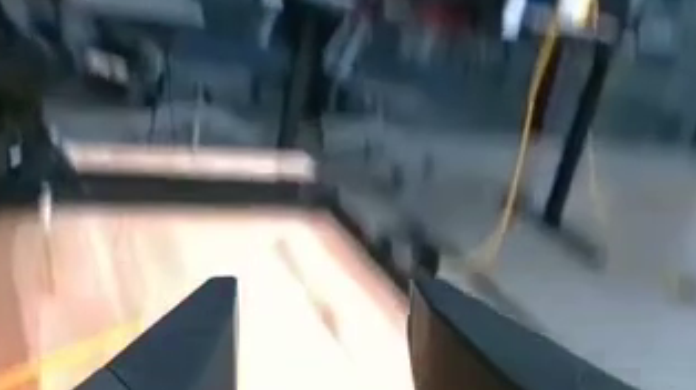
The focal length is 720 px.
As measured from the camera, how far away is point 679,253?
3577mm

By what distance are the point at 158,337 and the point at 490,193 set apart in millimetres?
3844

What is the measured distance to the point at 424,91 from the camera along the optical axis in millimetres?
4056

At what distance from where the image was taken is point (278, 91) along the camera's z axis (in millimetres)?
3656

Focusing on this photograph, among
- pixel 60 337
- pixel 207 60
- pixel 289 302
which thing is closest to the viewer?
pixel 60 337

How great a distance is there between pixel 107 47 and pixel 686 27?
465.9 centimetres

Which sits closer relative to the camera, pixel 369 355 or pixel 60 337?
pixel 60 337

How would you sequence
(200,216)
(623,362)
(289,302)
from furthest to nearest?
(623,362)
(200,216)
(289,302)

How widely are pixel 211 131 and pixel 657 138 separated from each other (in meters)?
2.956

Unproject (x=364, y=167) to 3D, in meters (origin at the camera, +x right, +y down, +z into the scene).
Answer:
(0.076, -0.151, 3.914)

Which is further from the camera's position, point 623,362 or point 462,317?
point 623,362

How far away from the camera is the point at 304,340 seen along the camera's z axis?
1.890 feet

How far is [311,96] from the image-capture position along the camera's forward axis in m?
3.796

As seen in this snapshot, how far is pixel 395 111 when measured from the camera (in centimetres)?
404.1

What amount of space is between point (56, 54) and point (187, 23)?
0.702m

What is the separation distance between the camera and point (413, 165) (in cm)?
408.8

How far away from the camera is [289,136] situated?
10.476ft

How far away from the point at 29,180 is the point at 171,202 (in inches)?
5.99

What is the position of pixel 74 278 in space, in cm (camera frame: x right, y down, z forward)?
(-23.1, 7.0, 58.2)

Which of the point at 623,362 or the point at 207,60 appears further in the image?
the point at 207,60

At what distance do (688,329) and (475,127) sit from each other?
176.9 cm

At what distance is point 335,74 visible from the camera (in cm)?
378.5

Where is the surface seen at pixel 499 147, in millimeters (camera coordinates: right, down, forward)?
(868, -281, 4324)
